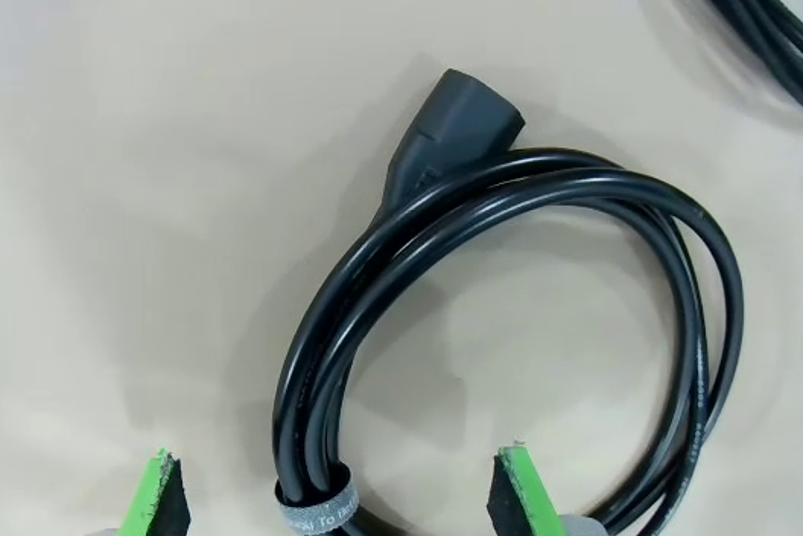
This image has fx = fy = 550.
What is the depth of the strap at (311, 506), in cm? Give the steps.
Real size: about 2.1 cm
Endpoints: (283, 515), (356, 492)
Apparent size = sqrt((356 - 283)^2 + (515 - 492)^2) = 77 px
Distance = focal length * real size / apparent size = 550 * 2.1 / 77 = 15.0 cm
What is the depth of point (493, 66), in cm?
12.7
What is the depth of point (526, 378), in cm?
15.5
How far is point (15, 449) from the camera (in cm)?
15.9
